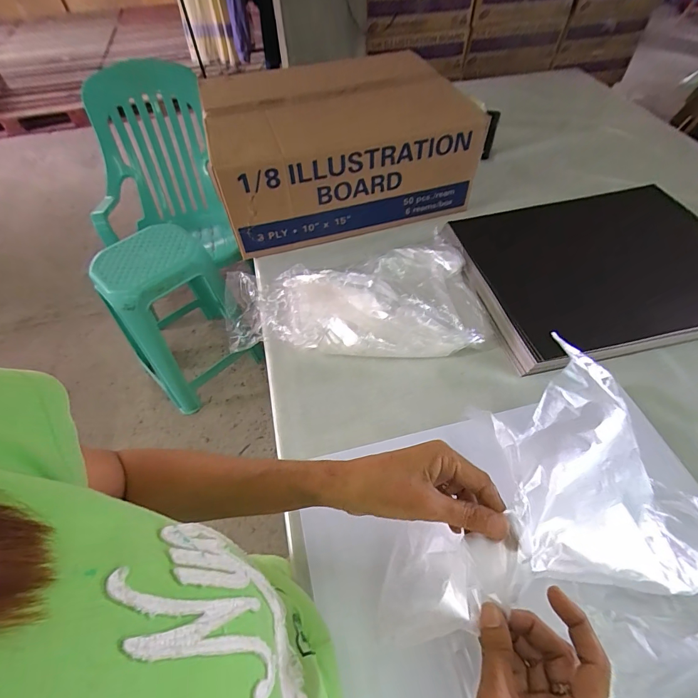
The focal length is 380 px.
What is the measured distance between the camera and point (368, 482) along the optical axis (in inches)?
10.63

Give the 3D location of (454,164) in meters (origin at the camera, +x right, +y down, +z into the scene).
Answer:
(0.217, -0.379, 0.777)

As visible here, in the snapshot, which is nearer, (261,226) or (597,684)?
(597,684)

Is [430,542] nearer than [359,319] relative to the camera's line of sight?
Yes

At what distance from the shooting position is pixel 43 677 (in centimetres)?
13.6

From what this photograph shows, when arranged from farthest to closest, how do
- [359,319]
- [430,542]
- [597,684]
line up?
[359,319] → [430,542] → [597,684]

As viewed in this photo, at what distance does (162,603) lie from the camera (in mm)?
183

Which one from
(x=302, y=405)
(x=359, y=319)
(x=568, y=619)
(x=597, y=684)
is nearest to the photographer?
(x=597, y=684)

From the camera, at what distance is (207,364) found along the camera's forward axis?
1.75 m

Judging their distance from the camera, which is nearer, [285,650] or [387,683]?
[285,650]

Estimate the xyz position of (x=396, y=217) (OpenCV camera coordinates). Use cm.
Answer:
(10.5, -29.1, 83.8)

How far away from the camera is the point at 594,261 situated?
0.99 metres

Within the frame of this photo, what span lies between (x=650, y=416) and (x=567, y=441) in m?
0.37

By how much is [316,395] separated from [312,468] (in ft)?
1.04

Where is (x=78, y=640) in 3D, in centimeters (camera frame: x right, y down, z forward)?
(-10.8, 11.7, 15.1)

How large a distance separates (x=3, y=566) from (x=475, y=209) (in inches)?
37.77

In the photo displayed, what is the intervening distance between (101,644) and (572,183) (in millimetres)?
1229

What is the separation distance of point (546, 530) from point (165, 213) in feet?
7.56

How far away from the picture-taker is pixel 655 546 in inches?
15.84

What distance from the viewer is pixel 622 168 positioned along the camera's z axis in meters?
1.05

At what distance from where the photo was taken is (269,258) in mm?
813

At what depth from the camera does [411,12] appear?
1353 mm

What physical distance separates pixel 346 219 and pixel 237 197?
0.22 metres
